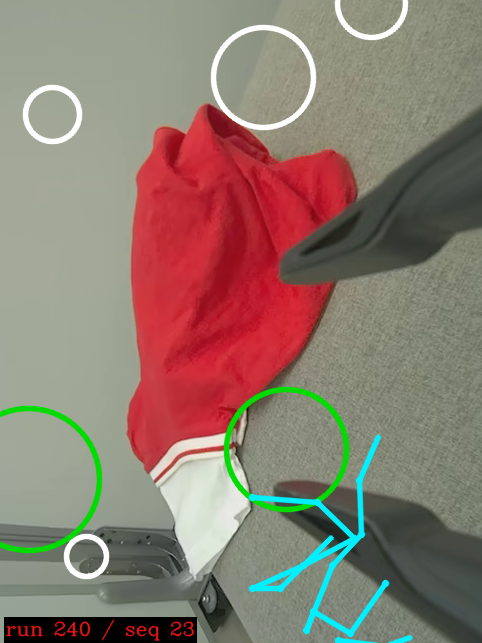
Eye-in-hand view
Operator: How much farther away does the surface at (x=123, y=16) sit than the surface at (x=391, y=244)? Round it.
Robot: 60 cm
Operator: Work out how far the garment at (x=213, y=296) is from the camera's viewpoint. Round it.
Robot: 32 cm
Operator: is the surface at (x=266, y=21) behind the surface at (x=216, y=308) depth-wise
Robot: yep
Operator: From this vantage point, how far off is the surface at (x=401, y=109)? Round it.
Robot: 29 cm
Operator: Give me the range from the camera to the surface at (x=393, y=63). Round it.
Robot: 30 cm
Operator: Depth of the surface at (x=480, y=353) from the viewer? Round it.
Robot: 21 cm
